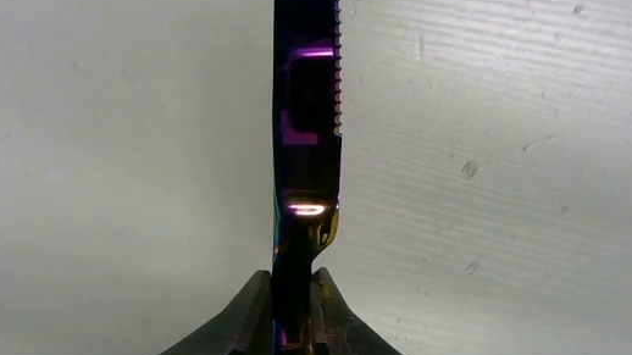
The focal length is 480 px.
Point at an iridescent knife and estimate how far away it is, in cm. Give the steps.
Pixel: (305, 72)
Endpoints: (274, 215), (337, 216)
Apparent size = √((337 − 274)² + (216 − 215)²) = 63 px
True size ≈ 1.7 cm
Distance from the camera = focal length × true size ÷ apparent size = 480 × 1.7 ÷ 63 = 13.0 cm
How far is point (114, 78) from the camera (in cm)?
23.4
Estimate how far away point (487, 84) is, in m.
0.22
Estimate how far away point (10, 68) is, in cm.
23.8
